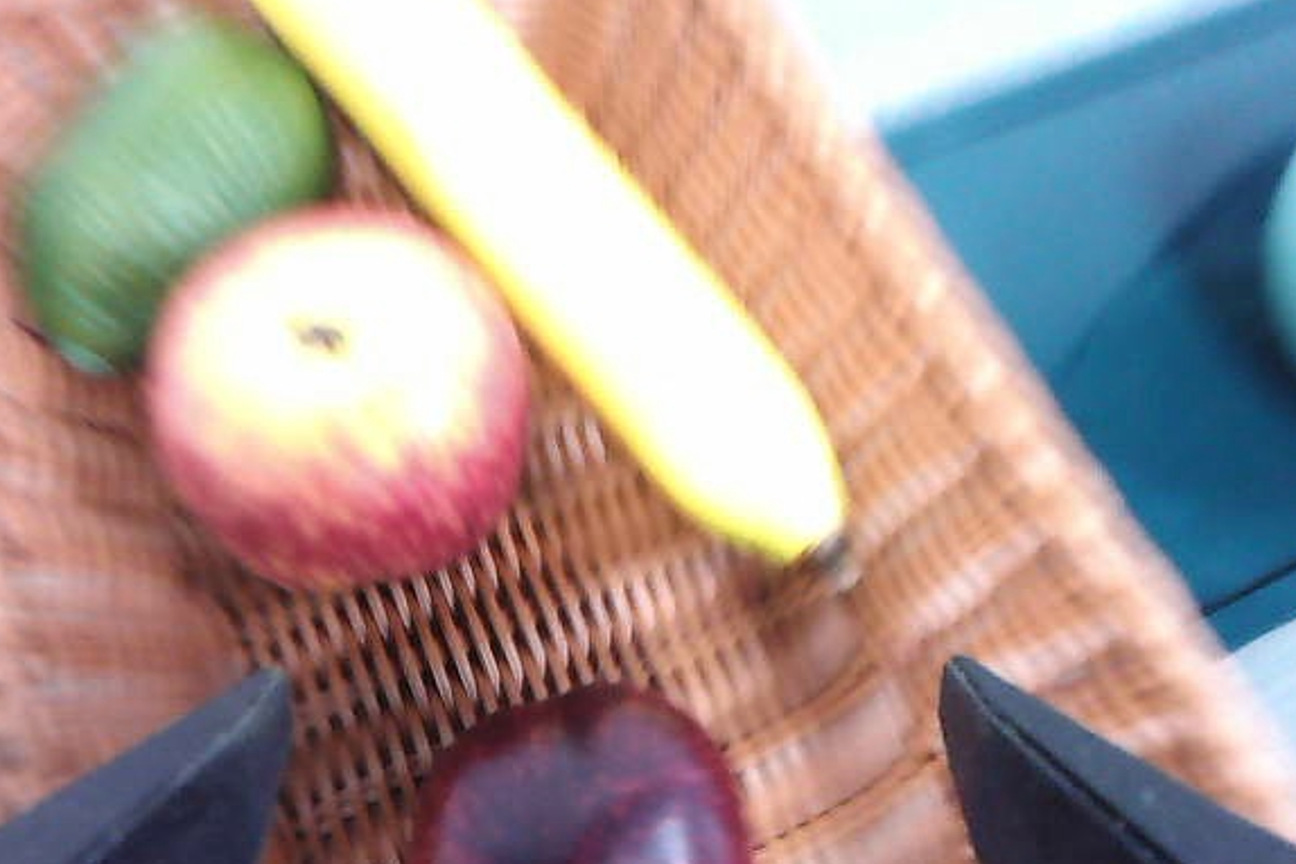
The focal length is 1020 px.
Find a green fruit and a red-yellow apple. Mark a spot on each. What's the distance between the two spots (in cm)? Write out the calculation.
Green fruit: pixel (170, 183), depth ~ 20.7 cm
Red-yellow apple: pixel (337, 391), depth ~ 17.4 cm
Difference across the image ~ 6.1 cm
Depth difference = 20.7 - 17.4 = 3.3 cm
Total distance = sqrt(difference across the image**2 + depth difference**2) = sqrt(6.1**2 + 3.3**2) = 6.9 cm
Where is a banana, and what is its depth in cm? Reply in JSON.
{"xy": [538, 242], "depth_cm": 21.3}
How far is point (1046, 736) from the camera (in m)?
0.10
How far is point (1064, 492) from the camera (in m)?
0.18
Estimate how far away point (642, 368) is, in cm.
20.8
